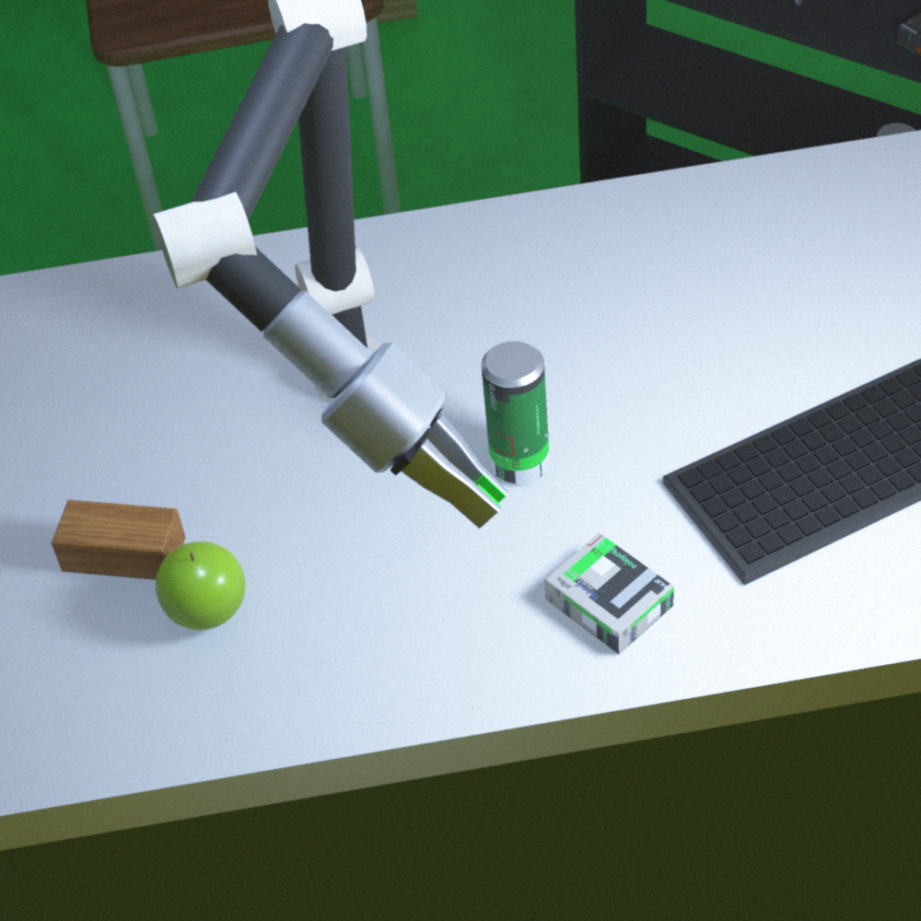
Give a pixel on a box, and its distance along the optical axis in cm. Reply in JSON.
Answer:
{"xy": [609, 593], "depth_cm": 155.0}

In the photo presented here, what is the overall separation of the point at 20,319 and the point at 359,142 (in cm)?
154.6

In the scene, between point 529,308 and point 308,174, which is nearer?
point 308,174

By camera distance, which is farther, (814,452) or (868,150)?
(868,150)

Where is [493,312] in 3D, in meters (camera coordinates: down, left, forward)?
(-0.141, -0.031, 1.815)

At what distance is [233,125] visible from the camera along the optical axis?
1.301 m

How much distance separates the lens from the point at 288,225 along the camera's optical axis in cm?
319.4

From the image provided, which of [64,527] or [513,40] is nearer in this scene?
[64,527]

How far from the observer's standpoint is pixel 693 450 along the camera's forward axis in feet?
5.522

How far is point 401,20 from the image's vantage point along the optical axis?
3.547m

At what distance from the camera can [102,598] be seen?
1623 millimetres

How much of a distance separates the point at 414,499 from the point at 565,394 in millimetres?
180

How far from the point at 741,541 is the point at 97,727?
0.553 meters

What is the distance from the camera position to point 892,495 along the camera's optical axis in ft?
5.300

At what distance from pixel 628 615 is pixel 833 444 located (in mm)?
263

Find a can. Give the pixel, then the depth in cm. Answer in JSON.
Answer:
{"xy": [516, 412], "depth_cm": 159.5}

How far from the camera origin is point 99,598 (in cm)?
162.3

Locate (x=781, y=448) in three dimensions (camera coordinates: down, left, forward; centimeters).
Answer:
(-1.1, -28.1, 165.9)

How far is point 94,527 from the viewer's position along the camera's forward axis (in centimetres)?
162.0
